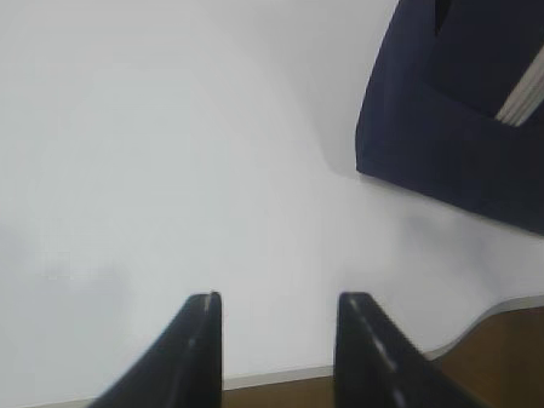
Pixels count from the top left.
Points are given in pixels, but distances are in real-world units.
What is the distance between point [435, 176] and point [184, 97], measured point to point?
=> 20 centimeters
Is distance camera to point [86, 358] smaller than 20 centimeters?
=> No
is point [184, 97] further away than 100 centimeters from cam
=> No
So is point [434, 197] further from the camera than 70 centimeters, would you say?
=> No
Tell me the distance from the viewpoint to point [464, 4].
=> 28 centimeters
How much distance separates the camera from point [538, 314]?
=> 42 centimeters
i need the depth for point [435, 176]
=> 36 centimeters
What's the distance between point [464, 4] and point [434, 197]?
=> 13 centimeters
